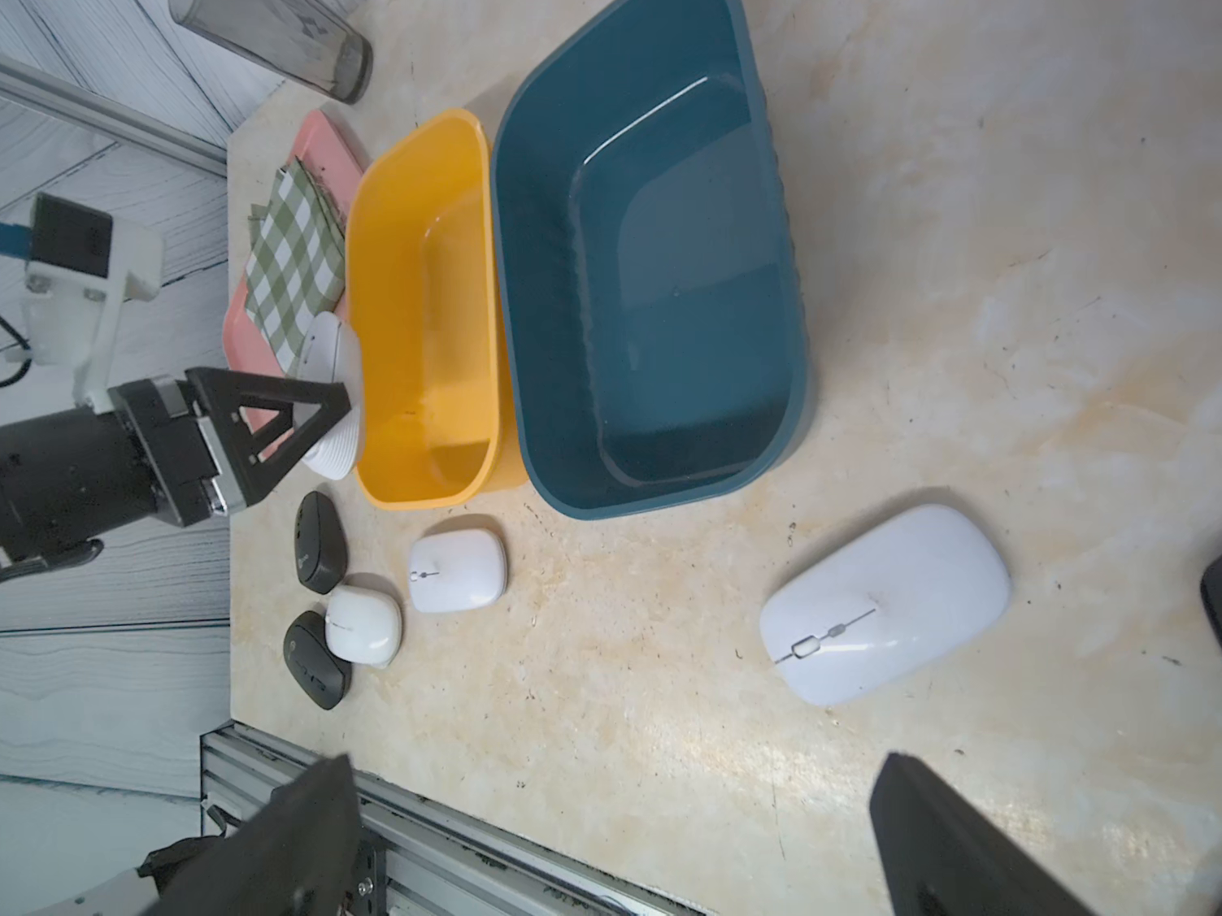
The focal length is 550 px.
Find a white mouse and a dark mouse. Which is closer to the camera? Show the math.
White mouse: at (909, 592), depth ~ 23.8 cm
Dark mouse: at (323, 674), depth ~ 50.8 cm
Compare the depths: 23.8 < 50.8
Closer: white mouse
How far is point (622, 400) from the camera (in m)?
0.342
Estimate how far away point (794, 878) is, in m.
0.284
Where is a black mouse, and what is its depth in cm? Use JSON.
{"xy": [318, 527], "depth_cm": 51.3}
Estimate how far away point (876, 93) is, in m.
0.267
